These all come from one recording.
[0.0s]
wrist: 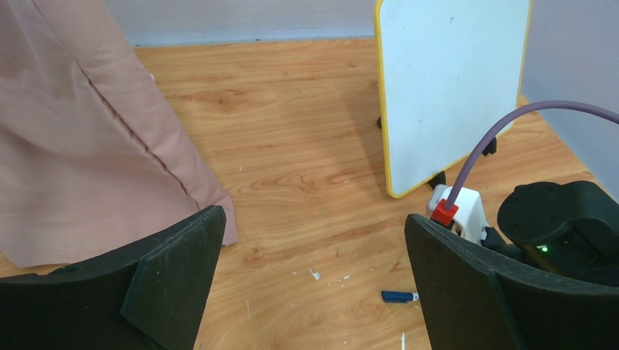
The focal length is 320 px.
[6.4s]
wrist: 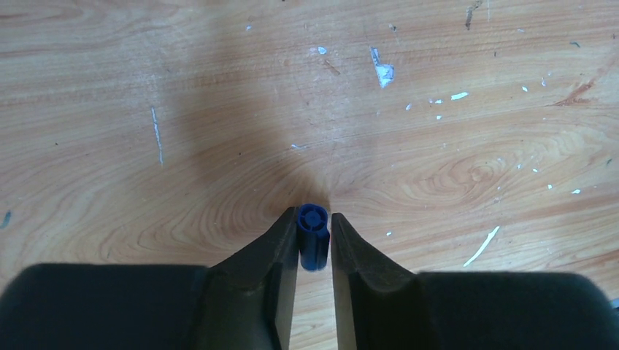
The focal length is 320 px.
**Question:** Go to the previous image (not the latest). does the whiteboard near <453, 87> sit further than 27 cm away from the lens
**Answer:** yep

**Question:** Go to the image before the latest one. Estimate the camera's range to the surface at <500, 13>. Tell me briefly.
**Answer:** 47.5 cm.

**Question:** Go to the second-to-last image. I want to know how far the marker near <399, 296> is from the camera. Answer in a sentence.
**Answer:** It's roughly 41.6 cm from the lens.

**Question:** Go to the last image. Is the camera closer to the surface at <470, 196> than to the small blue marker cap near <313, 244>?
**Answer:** nope

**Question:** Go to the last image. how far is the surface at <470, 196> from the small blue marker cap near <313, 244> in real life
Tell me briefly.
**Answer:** roughly 9.9 cm

